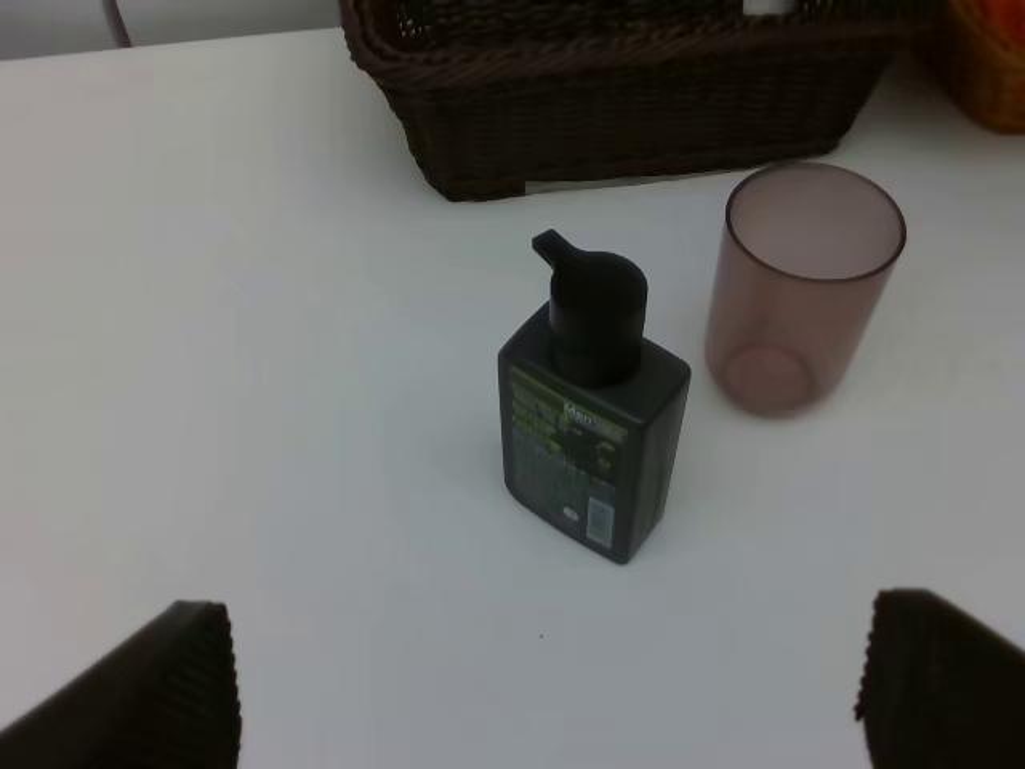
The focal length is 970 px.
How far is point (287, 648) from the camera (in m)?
0.382
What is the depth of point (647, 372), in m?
0.329
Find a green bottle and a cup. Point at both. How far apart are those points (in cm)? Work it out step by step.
Green bottle: pixel (593, 423), depth ≈ 33.0 cm
Cup: pixel (801, 289), depth ≈ 36.2 cm
Offset across the image ≈ 9.3 cm
Depth offset = 36.2 - 33.0 = 3.2 cm
Straight-line distance = sqrt(offset across the image^2 + depth offset^2) = sqrt(9.3^2 + 3.2^2) = 9.8 cm
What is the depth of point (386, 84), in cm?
46.0
